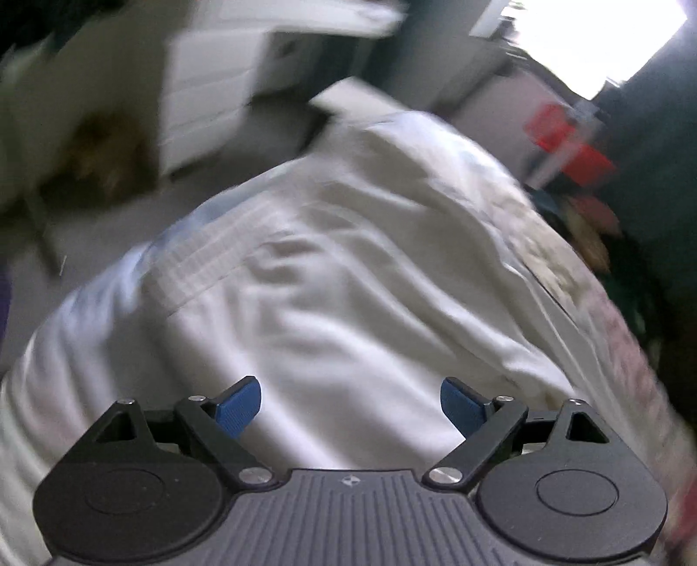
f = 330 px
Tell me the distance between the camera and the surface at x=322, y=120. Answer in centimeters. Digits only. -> 100.9
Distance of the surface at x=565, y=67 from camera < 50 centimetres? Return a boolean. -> false
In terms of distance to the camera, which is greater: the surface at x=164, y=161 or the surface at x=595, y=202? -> surface at x=595, y=202
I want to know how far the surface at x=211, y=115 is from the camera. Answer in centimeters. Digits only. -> 88.9
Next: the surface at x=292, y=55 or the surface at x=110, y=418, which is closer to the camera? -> surface at x=110, y=418
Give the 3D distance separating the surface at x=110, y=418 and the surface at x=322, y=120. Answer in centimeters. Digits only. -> 115.8
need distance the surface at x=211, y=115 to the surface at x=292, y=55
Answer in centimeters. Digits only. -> 90.3
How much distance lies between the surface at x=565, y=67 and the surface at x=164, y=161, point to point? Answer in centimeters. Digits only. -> 181.0
